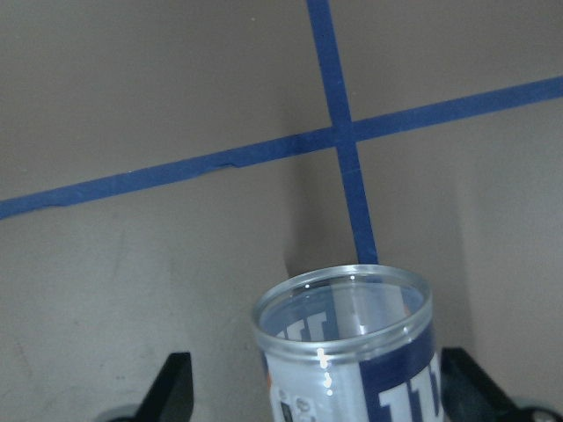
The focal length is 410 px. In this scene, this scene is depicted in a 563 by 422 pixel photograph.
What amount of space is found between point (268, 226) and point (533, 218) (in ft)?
0.44

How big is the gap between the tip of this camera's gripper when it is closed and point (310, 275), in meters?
0.05

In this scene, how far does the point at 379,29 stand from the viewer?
0.19 meters

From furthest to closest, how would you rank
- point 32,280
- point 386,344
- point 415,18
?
1. point 32,280
2. point 415,18
3. point 386,344

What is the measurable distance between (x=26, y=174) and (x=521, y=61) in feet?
0.82

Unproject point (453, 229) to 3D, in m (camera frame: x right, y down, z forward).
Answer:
(0.087, 0.008, 0.209)

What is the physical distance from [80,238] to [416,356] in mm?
170

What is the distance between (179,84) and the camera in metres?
0.20

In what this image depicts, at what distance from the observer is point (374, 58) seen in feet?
0.64

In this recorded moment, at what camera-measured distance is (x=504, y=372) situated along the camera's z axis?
8.73 inches

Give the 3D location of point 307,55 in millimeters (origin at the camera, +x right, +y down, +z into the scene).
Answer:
(12, -75, 195)

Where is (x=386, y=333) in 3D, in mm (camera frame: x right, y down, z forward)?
(35, 41, 139)

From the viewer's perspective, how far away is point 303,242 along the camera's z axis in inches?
8.28

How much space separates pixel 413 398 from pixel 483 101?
14.1 centimetres

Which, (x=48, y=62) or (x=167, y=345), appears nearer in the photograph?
(x=48, y=62)

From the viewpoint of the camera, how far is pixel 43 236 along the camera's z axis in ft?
0.69

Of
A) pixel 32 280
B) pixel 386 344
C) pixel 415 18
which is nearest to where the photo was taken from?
pixel 386 344

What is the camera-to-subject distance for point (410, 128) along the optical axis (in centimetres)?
20.0

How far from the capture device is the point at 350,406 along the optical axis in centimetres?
14.3

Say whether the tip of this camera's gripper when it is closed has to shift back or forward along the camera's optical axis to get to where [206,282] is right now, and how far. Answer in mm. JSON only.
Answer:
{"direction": "forward", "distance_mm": 54}

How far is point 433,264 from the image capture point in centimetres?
21.2

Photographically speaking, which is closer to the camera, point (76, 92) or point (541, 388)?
point (76, 92)

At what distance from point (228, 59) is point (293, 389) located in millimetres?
149

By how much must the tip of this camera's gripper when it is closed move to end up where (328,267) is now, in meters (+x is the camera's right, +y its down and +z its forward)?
(0.011, -0.030, 0.049)

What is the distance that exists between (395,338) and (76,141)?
173mm

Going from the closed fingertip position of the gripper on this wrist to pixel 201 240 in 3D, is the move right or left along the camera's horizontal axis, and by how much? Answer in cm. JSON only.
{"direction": "left", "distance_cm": 5.4}

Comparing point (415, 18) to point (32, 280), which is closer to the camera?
point (415, 18)
